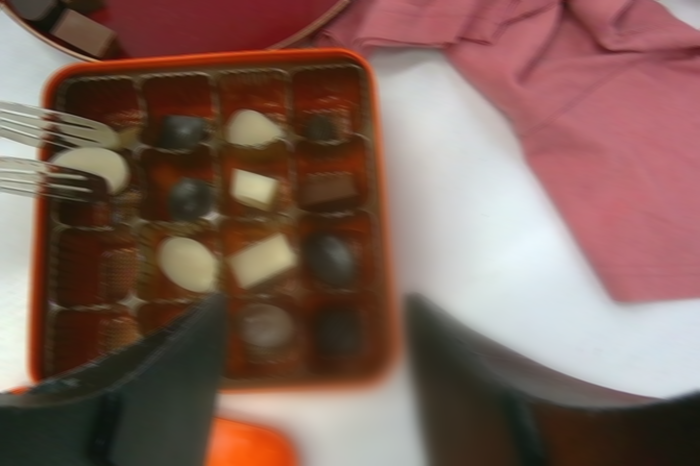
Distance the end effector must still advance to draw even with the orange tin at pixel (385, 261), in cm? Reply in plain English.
6.2 cm more.

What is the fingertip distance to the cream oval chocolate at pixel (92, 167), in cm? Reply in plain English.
Something like 15.0 cm.

